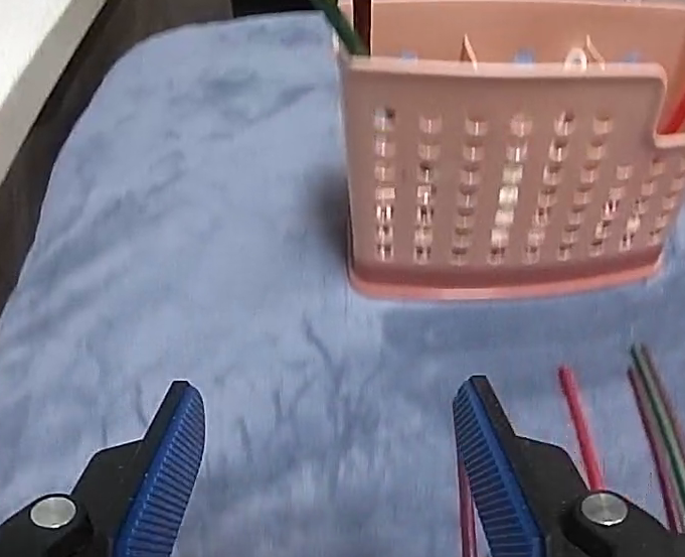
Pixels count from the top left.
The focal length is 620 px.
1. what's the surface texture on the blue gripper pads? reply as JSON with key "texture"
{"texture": "ridged"}
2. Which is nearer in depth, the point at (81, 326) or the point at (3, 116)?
The point at (81, 326).
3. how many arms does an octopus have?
An octopus has eight arms.
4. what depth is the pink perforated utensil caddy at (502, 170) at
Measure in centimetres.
About 26.2cm.
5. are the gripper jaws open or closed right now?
The gripper jaws are open, with a wide gap between them.
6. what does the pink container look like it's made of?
It looks like it's made of molded plastic.
